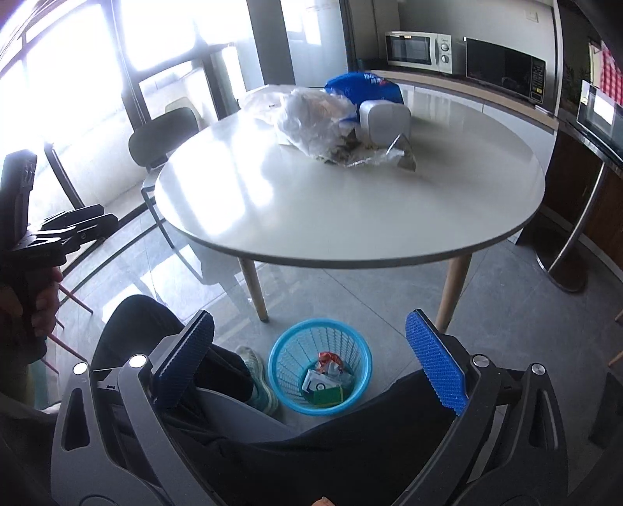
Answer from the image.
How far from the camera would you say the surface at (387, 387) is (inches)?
I'd estimate 27.1 in.
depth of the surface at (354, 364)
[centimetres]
It's about 67.6 cm away.
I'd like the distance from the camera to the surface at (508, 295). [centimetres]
80.4 cm.
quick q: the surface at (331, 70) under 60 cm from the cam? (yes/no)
No
